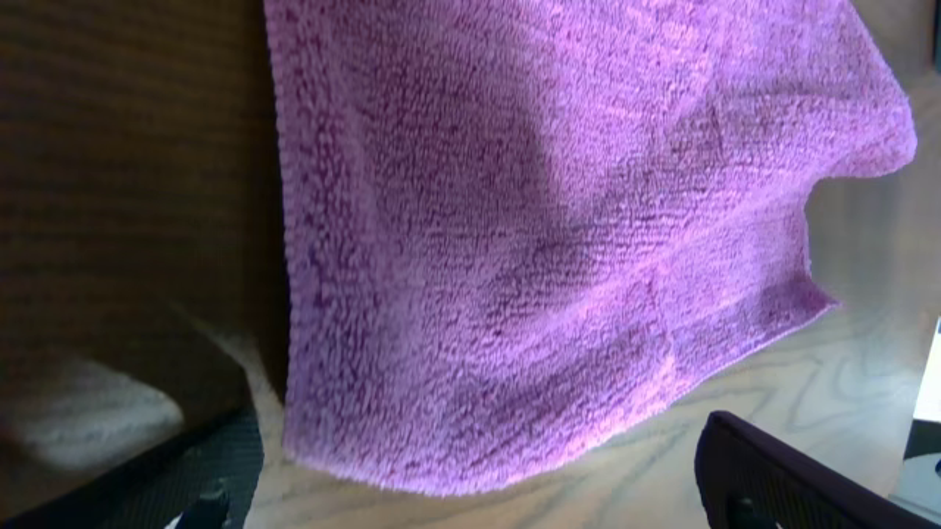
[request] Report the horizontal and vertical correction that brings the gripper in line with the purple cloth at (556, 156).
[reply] right: 2 cm, then up: 4 cm
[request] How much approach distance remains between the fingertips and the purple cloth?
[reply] about 6 cm
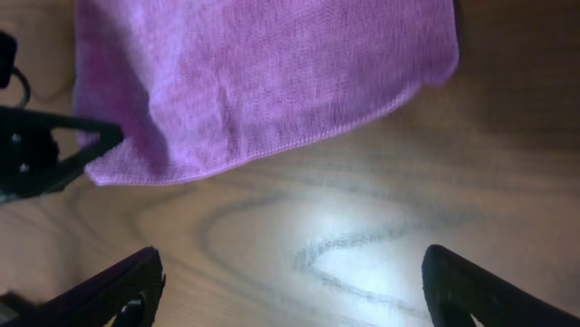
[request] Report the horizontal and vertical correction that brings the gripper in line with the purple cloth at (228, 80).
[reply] left: 4 cm, then up: 4 cm
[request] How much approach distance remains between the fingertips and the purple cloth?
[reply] about 14 cm
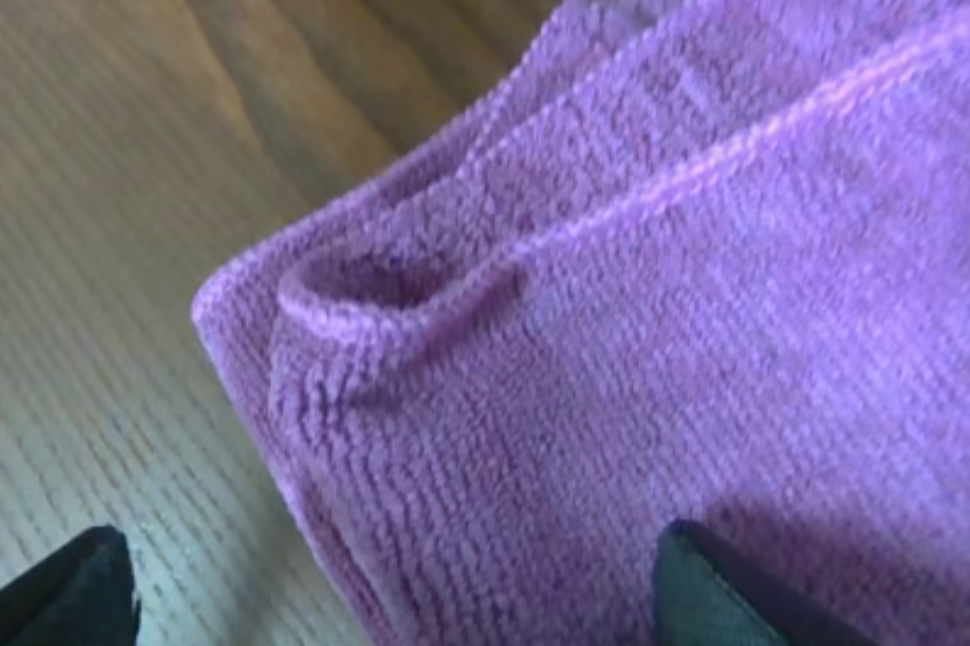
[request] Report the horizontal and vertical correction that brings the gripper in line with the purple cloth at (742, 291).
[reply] right: 5 cm, then up: 3 cm
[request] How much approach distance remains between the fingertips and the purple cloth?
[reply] about 3 cm
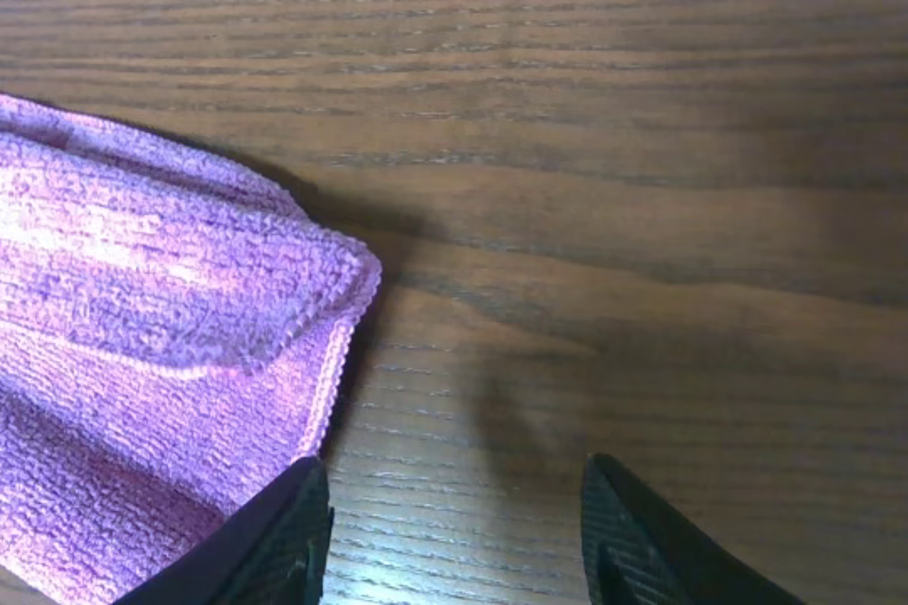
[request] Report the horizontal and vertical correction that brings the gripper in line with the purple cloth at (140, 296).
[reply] left: 9 cm, then up: 1 cm
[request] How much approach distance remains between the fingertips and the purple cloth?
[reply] about 7 cm
